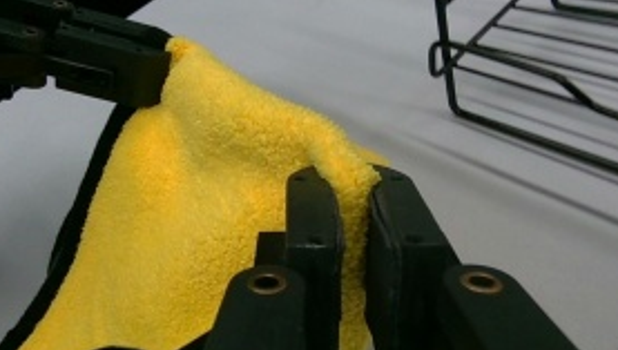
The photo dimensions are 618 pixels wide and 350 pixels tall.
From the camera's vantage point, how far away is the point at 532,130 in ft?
0.79

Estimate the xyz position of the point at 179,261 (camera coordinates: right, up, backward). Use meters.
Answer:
(-0.040, -0.027, -0.149)

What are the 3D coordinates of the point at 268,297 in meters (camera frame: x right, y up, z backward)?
(-0.005, -0.017, -0.066)

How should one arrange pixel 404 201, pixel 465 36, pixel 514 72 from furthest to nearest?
pixel 465 36 → pixel 514 72 → pixel 404 201

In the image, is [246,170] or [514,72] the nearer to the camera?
[246,170]

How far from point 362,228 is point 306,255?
0.03m

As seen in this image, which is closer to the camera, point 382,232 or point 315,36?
point 382,232

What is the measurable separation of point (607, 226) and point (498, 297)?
161 millimetres

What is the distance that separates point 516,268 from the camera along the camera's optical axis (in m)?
0.20

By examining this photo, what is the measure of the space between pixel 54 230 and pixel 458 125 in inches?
9.62

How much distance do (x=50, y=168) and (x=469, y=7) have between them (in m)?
0.31

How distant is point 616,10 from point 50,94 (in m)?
0.43

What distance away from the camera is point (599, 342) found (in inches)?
6.64

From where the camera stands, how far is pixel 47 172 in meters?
0.34

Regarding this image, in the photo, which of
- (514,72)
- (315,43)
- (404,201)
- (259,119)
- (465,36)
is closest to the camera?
(404,201)

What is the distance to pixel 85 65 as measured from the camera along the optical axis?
17.5cm

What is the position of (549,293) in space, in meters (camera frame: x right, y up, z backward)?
(0.091, -0.045, -0.184)

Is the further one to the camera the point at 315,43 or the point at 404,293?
the point at 315,43

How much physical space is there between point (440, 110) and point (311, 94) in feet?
0.28

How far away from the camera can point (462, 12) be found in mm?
323

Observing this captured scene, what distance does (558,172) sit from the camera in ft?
0.72

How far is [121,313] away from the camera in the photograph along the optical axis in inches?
6.59

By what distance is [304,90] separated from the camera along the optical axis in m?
0.32
